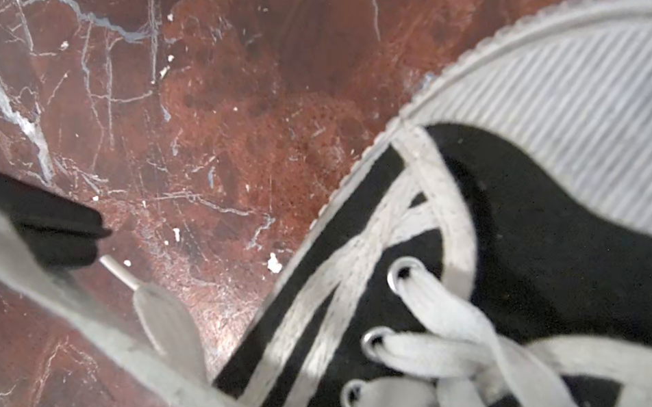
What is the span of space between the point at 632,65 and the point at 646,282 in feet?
0.12

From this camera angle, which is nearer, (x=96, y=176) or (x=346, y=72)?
(x=346, y=72)

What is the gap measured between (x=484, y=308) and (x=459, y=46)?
0.258 ft

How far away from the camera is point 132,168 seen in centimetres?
18.3

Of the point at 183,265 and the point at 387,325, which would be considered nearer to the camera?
the point at 387,325

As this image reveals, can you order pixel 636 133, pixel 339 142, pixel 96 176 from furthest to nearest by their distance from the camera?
pixel 96 176, pixel 339 142, pixel 636 133

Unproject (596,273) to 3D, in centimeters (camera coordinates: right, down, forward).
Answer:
(5.1, 1.3, 8.9)

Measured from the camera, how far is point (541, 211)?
9.5cm

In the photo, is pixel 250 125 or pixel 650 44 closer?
pixel 650 44

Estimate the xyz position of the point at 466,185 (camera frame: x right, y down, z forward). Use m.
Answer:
(0.030, -0.003, 0.101)

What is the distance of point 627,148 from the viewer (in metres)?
0.09

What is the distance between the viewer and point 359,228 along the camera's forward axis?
105 mm

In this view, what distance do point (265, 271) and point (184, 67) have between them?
0.08 m

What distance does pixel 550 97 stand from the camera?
94 mm

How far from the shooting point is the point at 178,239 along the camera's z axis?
171 mm

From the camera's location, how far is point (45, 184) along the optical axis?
20.0 cm

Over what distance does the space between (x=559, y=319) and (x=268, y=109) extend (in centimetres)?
11.0

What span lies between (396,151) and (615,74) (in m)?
0.04

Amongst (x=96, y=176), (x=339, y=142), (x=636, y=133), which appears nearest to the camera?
(x=636, y=133)

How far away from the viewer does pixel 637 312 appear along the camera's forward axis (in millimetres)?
86

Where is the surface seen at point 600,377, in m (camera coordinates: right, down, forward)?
(0.050, 0.030, 0.084)

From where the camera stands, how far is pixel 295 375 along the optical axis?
0.342 feet

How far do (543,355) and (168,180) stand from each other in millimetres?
138
